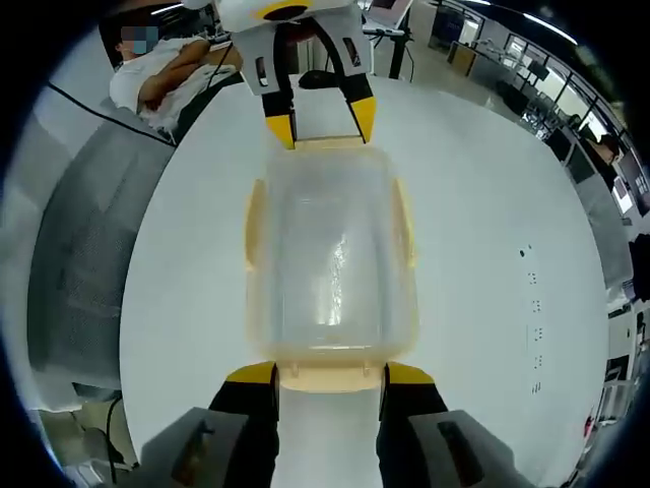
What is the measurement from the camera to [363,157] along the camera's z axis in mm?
271

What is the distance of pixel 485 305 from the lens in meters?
0.201

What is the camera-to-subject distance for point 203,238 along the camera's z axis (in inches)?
8.96

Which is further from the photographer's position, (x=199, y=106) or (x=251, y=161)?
(x=199, y=106)

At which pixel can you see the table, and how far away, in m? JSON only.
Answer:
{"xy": [488, 202], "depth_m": 0.253}

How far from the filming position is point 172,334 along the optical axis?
187 mm

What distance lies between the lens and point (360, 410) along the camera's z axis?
16.7cm

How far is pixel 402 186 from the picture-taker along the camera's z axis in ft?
0.835

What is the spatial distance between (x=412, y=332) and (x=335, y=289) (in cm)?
9.0

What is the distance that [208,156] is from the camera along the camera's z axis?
0.281 meters

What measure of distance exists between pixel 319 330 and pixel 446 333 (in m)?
0.134

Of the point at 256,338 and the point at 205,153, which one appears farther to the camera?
the point at 205,153

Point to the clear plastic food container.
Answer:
(331, 253)

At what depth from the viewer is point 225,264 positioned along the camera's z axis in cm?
21.7

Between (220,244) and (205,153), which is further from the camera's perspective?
(205,153)

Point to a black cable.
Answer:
(116, 121)

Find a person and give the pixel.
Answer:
(152, 76)

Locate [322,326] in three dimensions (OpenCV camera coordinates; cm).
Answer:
(-0.4, 6.3, 19.5)

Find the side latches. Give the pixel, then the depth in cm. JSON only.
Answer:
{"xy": [405, 225], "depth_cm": 22.9}

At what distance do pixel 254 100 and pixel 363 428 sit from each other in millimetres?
573

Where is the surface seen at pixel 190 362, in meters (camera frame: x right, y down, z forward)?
(-0.147, 0.111, 0.178)

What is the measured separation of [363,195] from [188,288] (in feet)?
0.752
